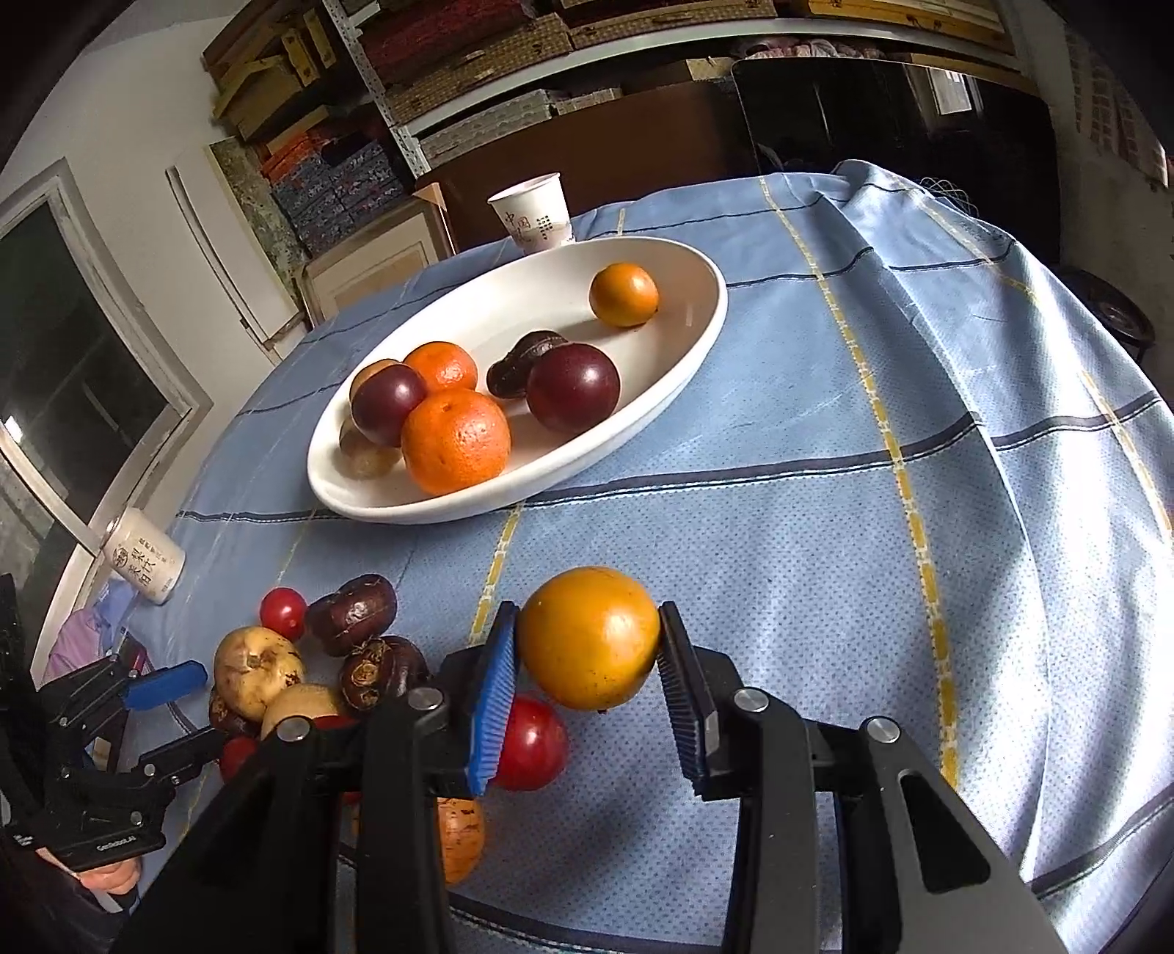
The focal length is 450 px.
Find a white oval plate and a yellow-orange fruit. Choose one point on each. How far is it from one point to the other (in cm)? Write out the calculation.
White oval plate: at (514, 310), depth ≈ 31.6 cm
Yellow-orange fruit: at (587, 638), depth ≈ 10.2 cm
Gap across the image ≈ 18.4 cm
Depth gap = 31.6 - 10.2 = 21.4 cm
Distance = √(gap across the image² + depth gap²) = √(18.4² + 21.4²) = 28.2 cm
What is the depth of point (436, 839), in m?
0.049
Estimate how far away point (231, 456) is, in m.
0.402
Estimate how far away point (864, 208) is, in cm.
27.4
